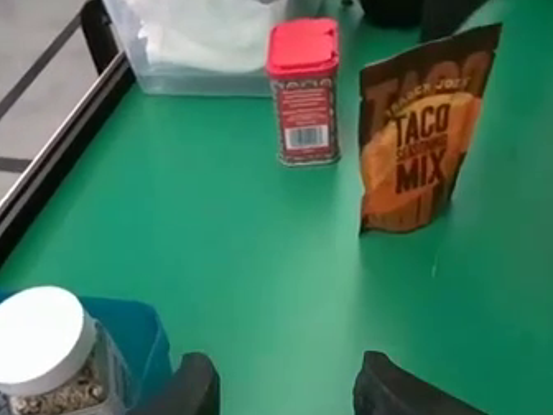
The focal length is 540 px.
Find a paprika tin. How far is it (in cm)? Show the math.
Position in the image: (305, 50)
Edges: (274, 92), (334, 92)
Apparent span = 334 - 274 = 60 px
Actual span ≈ 4.2 cm
Distance = focal length · actual span / apparent span = 540 · 4.2 / 60 = 37.8 cm
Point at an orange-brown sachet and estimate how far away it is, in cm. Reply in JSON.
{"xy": [422, 88], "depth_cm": 27.8}
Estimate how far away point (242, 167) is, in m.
0.43
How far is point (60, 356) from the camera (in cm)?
20.5
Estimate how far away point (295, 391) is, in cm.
30.2
